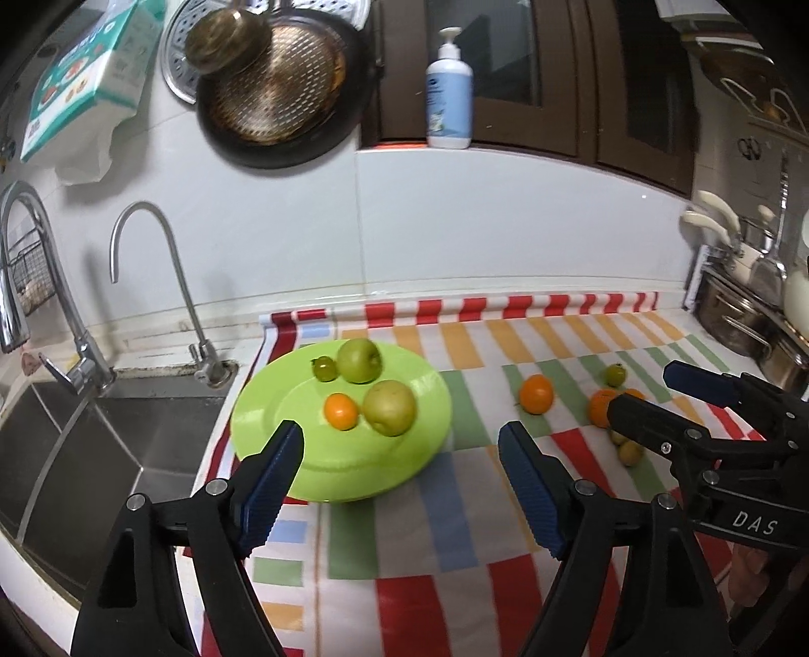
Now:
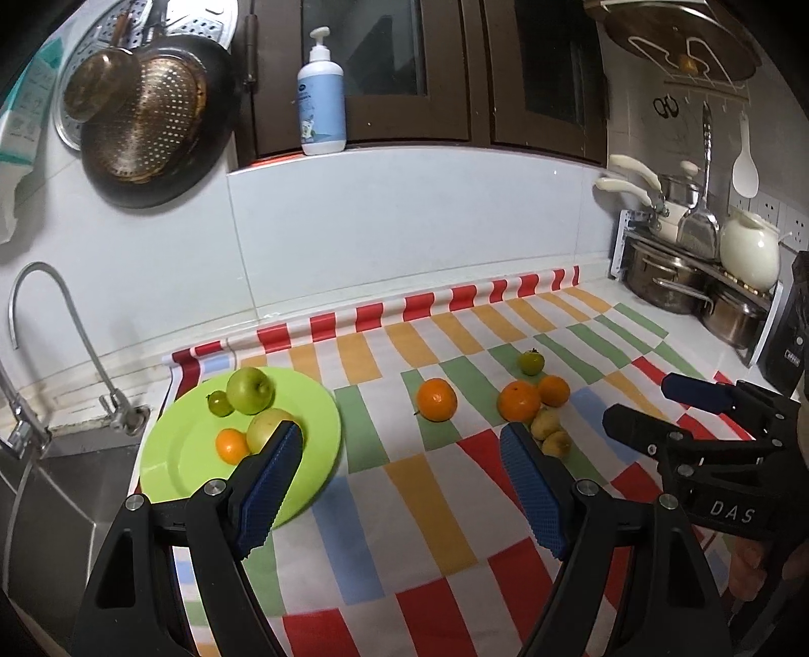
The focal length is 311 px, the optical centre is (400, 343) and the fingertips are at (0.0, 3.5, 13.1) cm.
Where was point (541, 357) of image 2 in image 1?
[624, 371]
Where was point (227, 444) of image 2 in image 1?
[338, 409]
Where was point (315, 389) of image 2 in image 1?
[425, 368]
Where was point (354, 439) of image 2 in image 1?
[459, 419]
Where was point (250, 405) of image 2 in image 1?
[360, 374]
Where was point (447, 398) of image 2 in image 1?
[547, 394]
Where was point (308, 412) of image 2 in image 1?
[419, 388]
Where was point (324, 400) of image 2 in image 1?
[435, 379]
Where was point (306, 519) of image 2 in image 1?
[410, 489]
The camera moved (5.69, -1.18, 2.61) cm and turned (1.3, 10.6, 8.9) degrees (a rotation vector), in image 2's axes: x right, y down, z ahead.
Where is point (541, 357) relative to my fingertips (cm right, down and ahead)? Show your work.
Same point in image 1: (624, 371)
Lens distortion: too large to triangulate
Estimated depth: about 33.2 cm
Right of the camera: about 16.2 cm
Down from the camera: about 1.6 cm
From the fingertips = (right, down, depth) - fingertips = (16.2, 1.6, 33.2) - (0.0, 3.5, 13.1) = (16.2, -1.9, 20.1) cm
Would the fingertips close on that exact spot? no
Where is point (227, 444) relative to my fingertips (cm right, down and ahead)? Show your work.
Same point in image 1: (338, 409)
Lens distortion: too large to triangulate
Estimated depth: about 23.2 cm
Right of the camera: about -15.2 cm
Down from the camera: about 8.9 cm
From the fingertips = (right, down, depth) - fingertips = (-15.2, 8.9, 23.2) - (0.0, 3.5, 13.1) = (-15.2, 5.4, 10.1) cm
Would the fingertips close on that exact spot? no
